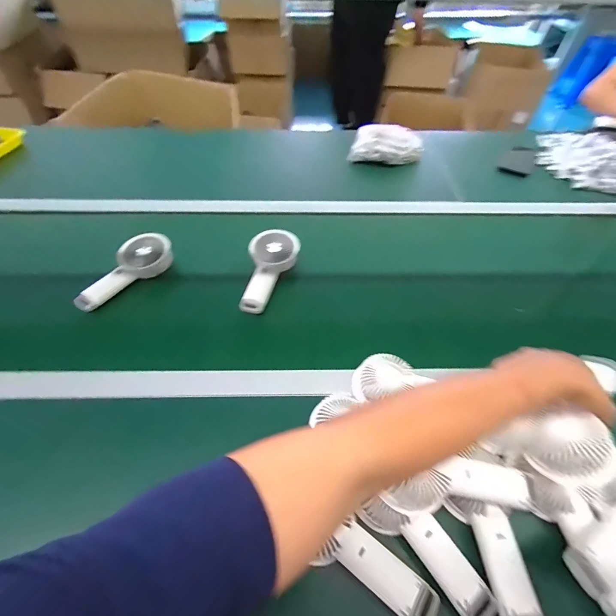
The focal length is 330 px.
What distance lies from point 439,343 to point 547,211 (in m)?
0.39

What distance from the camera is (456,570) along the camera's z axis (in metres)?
0.34

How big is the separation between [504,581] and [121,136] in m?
1.42

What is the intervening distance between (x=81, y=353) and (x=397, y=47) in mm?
2459

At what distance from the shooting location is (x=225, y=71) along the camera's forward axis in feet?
7.54

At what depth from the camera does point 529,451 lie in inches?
15.43

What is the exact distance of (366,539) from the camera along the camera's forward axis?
0.35 m

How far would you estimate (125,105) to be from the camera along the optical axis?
1.14 meters

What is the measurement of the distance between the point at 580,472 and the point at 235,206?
700 millimetres

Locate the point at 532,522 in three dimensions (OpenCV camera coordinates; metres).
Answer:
(0.276, 0.263, 0.400)

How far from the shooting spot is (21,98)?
1774 millimetres

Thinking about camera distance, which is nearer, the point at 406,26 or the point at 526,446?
the point at 526,446

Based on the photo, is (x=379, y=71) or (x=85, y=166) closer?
(x=85, y=166)

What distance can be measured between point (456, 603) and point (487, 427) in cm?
20.5

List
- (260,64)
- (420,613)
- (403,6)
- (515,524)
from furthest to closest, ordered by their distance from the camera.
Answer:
(260,64)
(403,6)
(515,524)
(420,613)

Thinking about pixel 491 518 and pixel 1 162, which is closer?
pixel 491 518

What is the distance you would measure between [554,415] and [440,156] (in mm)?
756

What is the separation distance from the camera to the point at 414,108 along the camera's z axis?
1.80 metres

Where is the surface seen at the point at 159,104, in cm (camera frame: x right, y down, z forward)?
(-55.2, -75.7, 121.3)

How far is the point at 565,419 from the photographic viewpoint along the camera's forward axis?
0.38 meters

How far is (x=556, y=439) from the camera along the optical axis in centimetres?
38.0

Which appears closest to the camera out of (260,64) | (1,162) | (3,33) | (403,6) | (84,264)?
(1,162)

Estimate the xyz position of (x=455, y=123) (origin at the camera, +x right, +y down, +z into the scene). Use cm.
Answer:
(84.9, -106.1, 186.9)
